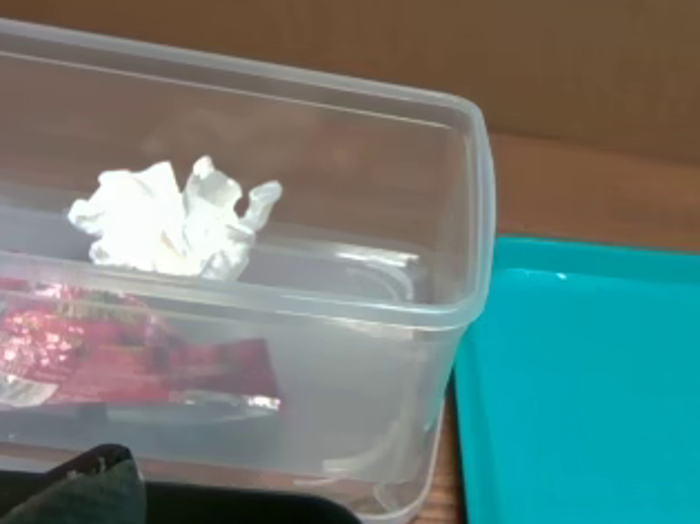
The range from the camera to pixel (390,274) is 0.406 metres.
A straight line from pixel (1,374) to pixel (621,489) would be 0.245 metres long.
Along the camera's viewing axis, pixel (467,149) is 0.340 metres out.
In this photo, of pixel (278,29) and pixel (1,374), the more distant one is pixel (278,29).
